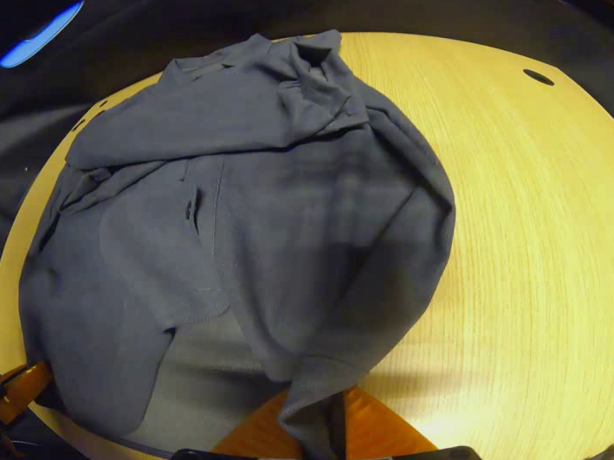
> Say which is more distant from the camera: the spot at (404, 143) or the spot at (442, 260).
spot at (404, 143)
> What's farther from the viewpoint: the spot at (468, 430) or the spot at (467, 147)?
spot at (467, 147)
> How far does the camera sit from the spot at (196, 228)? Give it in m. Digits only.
0.177
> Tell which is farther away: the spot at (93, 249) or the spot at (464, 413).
spot at (93, 249)
